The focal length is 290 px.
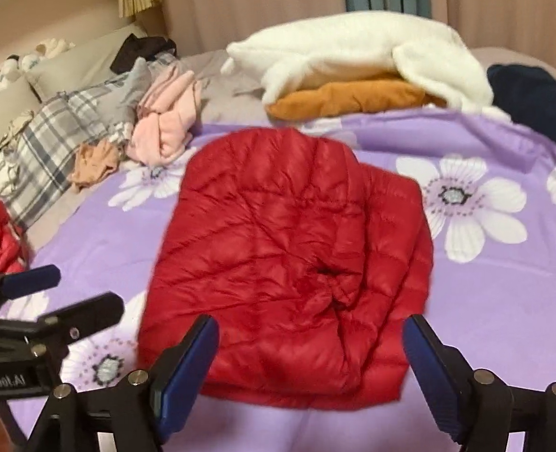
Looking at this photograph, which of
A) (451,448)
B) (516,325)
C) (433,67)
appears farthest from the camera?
(433,67)

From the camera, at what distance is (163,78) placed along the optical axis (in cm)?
67.1

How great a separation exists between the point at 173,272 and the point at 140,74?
66.6 cm

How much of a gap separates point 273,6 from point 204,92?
2.007 feet

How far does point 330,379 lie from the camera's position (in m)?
0.166

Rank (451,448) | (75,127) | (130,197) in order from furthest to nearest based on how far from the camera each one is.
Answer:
(75,127)
(130,197)
(451,448)

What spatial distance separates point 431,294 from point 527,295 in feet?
0.386

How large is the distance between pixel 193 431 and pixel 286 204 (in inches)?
8.83

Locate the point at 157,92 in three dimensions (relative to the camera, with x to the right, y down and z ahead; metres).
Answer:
(-0.311, -0.334, 0.643)

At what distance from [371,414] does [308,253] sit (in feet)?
0.477

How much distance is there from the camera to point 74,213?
60.5 centimetres

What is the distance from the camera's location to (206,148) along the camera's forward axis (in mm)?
307

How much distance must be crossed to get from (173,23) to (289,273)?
63.48 inches

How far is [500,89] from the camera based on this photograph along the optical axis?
1.290 feet

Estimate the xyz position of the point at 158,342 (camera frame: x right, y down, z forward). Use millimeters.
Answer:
(-90, 84, 192)

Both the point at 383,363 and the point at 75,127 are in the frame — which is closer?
the point at 383,363

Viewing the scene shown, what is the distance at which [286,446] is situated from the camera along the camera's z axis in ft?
0.633

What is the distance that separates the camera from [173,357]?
8.8 centimetres

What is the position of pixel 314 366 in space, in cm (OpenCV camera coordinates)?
(2.1, 8.7, 16.7)

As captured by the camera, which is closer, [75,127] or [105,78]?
[75,127]

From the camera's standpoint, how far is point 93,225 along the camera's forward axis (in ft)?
1.752

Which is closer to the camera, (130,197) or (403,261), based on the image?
(403,261)

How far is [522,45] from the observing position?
2.227 feet
